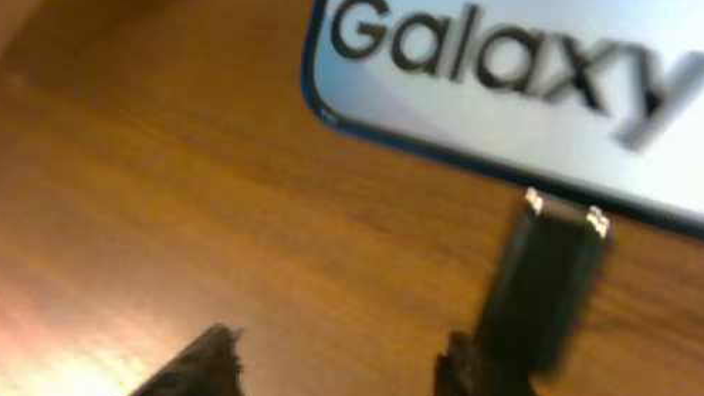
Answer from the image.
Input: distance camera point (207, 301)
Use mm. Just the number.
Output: 395
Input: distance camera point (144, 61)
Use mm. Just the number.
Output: 552
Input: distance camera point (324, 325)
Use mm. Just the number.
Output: 354
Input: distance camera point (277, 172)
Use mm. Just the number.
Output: 424
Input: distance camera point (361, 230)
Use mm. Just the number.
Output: 375
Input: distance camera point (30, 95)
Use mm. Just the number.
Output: 602
